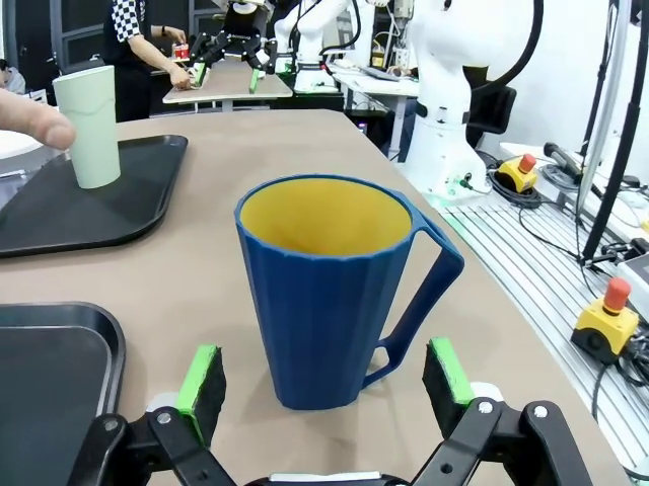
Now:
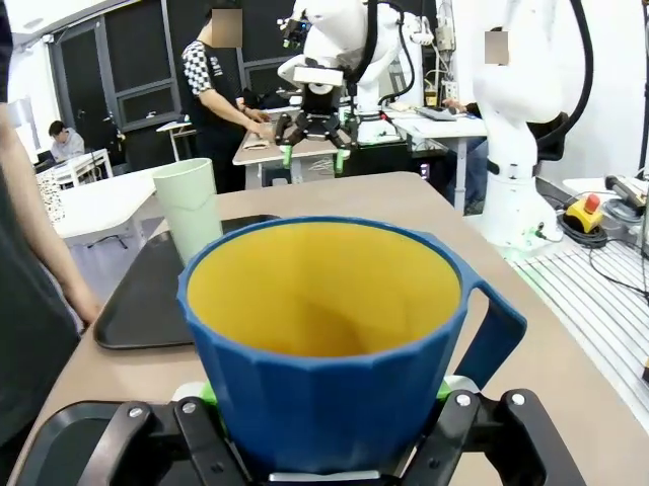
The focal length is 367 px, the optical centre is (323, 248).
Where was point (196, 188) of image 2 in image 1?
[93, 91]
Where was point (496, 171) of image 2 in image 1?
[424, 114]
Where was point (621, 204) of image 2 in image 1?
[559, 170]
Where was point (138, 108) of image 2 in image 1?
[82, 50]
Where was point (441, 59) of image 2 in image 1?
[396, 25]
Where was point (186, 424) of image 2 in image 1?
on the gripper
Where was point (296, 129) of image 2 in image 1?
[214, 48]
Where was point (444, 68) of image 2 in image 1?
[397, 33]
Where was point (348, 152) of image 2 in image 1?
[263, 73]
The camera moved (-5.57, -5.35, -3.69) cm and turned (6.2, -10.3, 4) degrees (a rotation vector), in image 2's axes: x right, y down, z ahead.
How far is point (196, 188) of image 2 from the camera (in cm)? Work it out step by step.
Match in image 1: (93, 91)
Lens distortion: too large to triangulate
Estimated depth ≈ 46.4 cm
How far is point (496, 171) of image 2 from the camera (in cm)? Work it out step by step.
Match in image 1: (424, 114)
Lens distortion: too large to triangulate
Estimated depth ≈ 72.0 cm
